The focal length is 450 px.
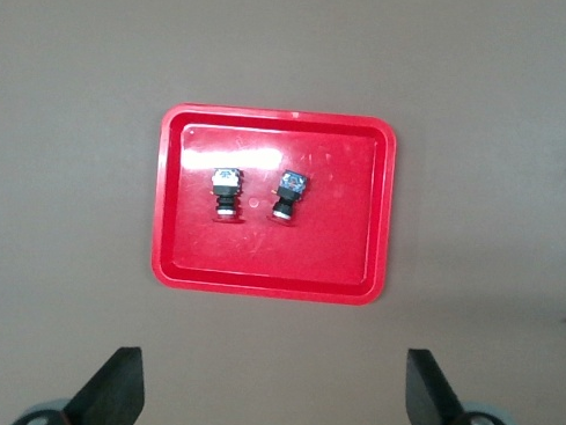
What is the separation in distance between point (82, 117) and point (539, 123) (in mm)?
674

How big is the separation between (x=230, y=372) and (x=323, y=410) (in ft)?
0.494

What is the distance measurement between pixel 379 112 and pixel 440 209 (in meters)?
0.166

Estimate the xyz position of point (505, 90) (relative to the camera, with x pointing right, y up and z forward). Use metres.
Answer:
(0.322, 0.176, 0.630)

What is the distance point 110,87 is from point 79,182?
0.150 m

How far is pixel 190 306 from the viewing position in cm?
68.2

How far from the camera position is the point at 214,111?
0.637m

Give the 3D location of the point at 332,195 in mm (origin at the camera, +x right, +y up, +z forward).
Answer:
(73, 26, 656)

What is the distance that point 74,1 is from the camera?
67.6cm

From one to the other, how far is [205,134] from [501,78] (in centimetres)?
44.0

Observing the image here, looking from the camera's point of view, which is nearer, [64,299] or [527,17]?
[527,17]

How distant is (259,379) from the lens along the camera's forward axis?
679 millimetres

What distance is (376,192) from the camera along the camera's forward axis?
639 mm

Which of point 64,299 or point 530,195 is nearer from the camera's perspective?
point 530,195

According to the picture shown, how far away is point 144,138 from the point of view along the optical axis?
2.218 feet

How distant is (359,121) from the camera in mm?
618

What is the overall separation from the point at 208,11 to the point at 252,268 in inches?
15.15

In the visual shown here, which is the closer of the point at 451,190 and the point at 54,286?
the point at 451,190

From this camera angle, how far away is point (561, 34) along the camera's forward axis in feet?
2.033

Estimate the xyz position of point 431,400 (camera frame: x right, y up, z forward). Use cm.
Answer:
(3.9, -5.0, 11.8)

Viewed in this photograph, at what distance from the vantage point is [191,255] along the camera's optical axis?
0.677 m
